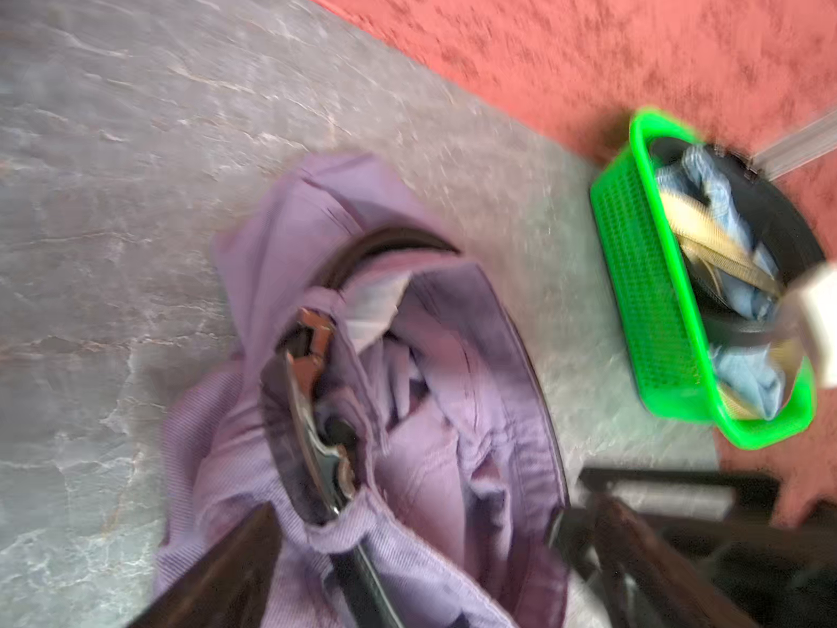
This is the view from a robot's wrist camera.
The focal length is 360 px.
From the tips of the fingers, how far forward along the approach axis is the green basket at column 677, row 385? 25.0 centimetres.
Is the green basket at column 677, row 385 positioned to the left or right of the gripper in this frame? Right.
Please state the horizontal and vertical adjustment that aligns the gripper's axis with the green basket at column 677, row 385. Right: 26.0 centimetres / down: 15.1 centimetres.
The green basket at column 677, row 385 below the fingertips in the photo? No.
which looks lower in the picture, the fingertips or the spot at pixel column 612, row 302 The fingertips.
